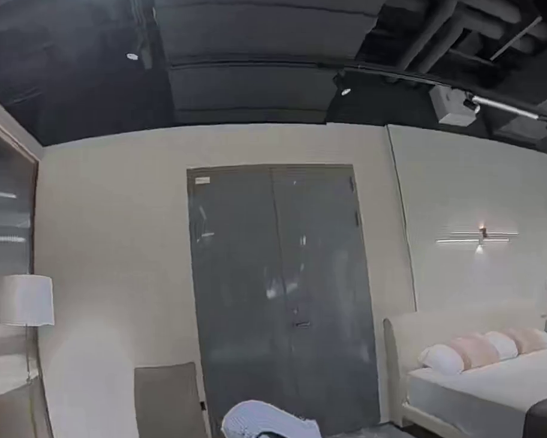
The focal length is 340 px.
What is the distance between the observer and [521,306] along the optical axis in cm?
272.4

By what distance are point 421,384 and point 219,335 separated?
1570 mm

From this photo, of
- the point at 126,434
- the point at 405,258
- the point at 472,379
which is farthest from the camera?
the point at 405,258

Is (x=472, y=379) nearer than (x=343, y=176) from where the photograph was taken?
Yes

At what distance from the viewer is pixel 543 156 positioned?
359.6cm

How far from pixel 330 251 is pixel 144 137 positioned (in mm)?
1866

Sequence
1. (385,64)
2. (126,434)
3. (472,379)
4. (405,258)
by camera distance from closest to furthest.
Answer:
(472,379), (126,434), (405,258), (385,64)

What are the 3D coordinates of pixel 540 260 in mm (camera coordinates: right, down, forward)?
(3044, 286, 3126)

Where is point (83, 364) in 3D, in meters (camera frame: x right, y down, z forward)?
(-1.500, 1.042, 2.214)

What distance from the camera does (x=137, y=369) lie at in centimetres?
168.3

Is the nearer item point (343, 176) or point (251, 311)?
point (251, 311)

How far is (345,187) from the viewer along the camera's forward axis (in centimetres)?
296.6

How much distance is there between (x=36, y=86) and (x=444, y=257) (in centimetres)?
437.1

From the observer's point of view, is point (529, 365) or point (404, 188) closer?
point (529, 365)

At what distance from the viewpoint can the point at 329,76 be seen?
2479 mm

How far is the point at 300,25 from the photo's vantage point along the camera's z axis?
196.7 cm

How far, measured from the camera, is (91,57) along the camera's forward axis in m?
2.970

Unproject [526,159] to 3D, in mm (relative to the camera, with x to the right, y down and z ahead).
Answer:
(3078, -925, 3500)

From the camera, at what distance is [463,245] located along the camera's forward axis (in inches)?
117.41

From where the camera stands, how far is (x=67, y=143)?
8.997 feet

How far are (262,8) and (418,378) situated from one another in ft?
8.755

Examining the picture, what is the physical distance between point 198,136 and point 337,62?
1297 millimetres

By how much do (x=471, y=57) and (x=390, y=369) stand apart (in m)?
3.490
